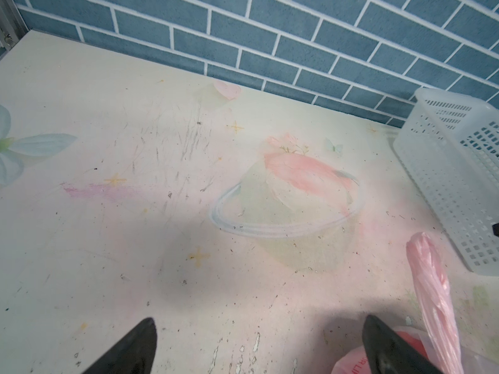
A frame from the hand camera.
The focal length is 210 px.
camera depth of the white perforated basket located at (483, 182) = 31.8 centimetres.
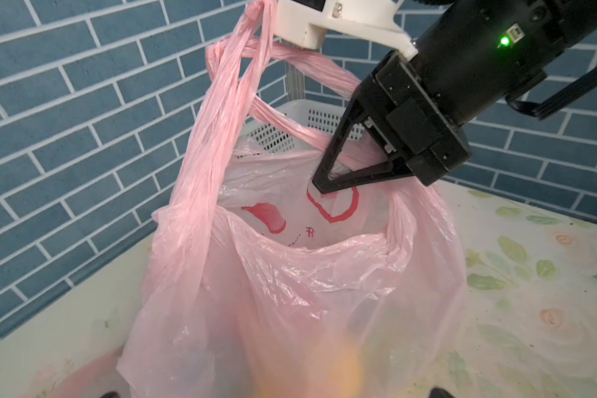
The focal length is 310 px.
camera depth of the plastic bag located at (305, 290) = 19.0 centimetres.
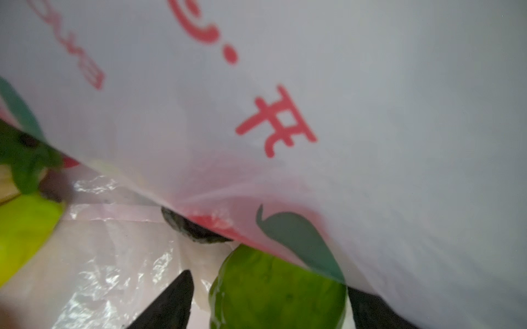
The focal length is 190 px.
camera depth of the green fruit located at (242, 302) = 7.3 centimetres.
